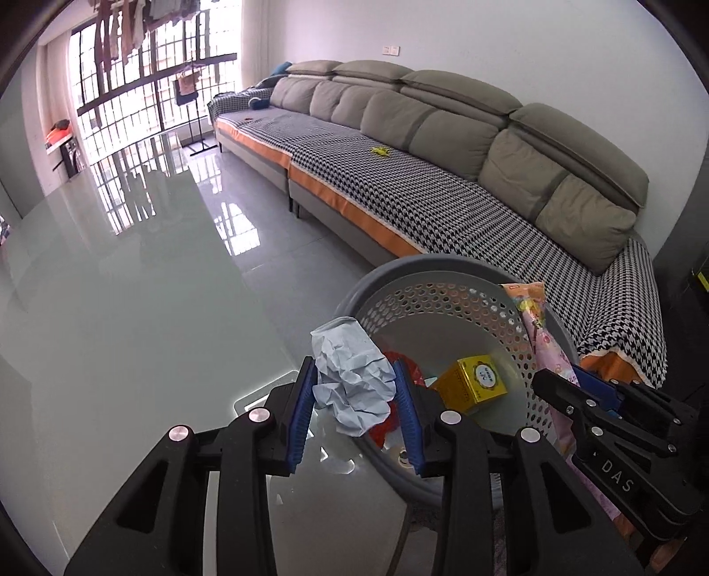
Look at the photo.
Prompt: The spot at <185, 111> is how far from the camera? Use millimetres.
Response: 2354 mm

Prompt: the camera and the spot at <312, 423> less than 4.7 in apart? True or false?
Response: False

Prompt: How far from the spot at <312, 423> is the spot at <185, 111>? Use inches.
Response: 153.2 in

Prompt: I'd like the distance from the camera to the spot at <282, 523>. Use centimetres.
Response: 11.3 cm

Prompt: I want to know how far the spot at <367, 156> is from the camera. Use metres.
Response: 1.123 m

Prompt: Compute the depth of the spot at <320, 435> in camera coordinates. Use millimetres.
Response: 151 mm

